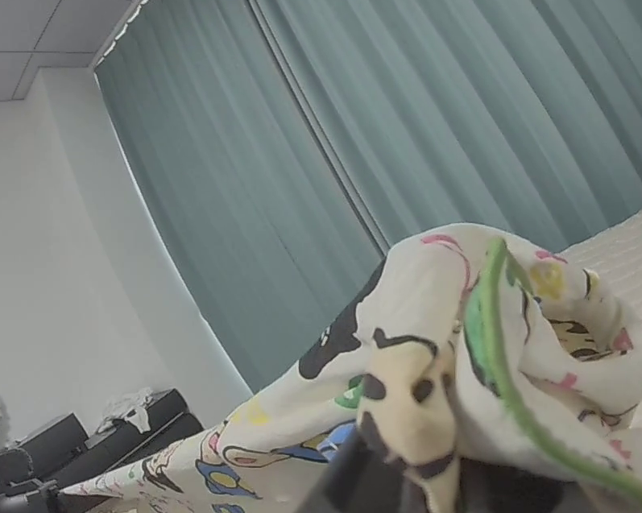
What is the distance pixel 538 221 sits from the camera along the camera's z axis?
1.667 m

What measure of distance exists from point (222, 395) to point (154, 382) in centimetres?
46.6

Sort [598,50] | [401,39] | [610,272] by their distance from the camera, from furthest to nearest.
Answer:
[401,39] → [598,50] → [610,272]

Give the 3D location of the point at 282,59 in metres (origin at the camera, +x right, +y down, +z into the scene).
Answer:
(-0.238, -1.006, 2.046)

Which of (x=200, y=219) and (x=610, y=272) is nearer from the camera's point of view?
(x=610, y=272)

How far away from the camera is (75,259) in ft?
9.697

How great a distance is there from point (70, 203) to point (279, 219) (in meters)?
1.571

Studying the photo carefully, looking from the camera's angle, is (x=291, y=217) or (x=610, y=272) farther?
(x=291, y=217)

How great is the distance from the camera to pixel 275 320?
2.759 meters

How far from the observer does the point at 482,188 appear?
5.727ft

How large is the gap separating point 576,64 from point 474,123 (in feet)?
1.690

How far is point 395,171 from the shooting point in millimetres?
1938

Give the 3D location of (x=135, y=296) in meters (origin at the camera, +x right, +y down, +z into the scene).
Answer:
(-1.221, 0.298, 2.806)

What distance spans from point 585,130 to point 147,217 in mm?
2864

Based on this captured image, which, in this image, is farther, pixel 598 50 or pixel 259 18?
pixel 259 18

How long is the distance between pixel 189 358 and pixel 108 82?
81.73 inches

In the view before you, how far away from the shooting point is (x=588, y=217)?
154.2 cm

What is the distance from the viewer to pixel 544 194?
161.1 cm

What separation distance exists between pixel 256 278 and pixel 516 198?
1657 mm

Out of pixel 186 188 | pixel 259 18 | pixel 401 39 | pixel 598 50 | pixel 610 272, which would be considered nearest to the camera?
pixel 610 272

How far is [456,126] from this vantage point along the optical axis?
1.704 m

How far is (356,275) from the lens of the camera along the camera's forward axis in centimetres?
227.9

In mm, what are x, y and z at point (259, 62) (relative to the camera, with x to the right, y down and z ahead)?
(-371, -1023, 2135)
